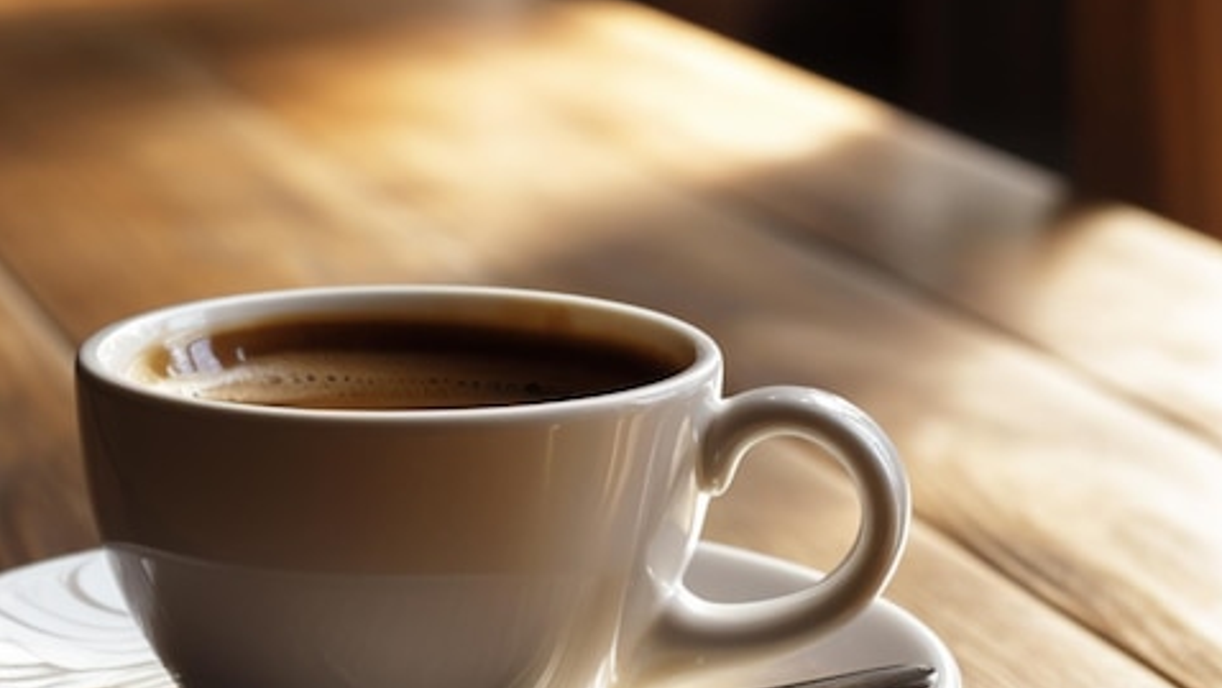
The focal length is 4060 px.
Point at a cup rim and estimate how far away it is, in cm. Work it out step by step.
Pixel: (389, 297)
Edge pixels: (77, 349), (717, 349)
Size in the image = 717 - 77 = 640 px
Physical size ≈ 8.9 cm
Depth = focal length · physical size / size in the image = 4060 · 8.9 / 640 = 56.5 cm
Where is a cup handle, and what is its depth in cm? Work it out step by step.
Pixel: (850, 571)
Edge pixels: (745, 648), (847, 402)
Size in the image = √((847 - 745)² + (648 - 402)²) = 266 px
Physical size ≈ 3.6 cm
Depth = focal length · physical size / size in the image = 4060 · 3.6 / 266 = 54.9 cm
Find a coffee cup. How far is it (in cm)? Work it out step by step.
Pixel: (438, 517)
Edge pixels: (100, 517), (906, 510)
Size in the image = √((906 - 100)² + (517 - 510)²) = 806 px
Physical size ≈ 10.7 cm
Depth = focal length · physical size / size in the image = 4060 · 10.7 / 806 = 53.9 cm
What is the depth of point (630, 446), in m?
0.534
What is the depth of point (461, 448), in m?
0.519
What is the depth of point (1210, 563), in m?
0.674
